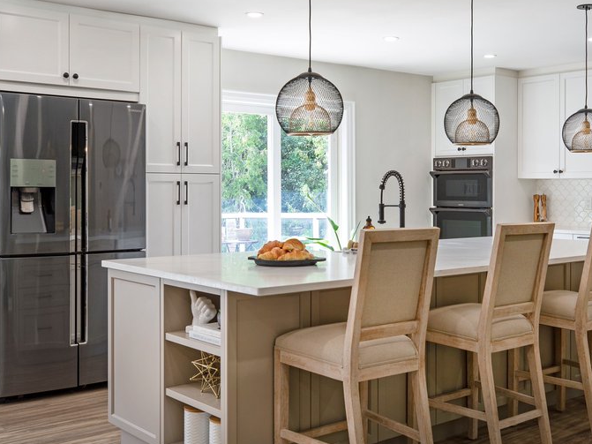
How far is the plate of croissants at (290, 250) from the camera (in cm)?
340.6
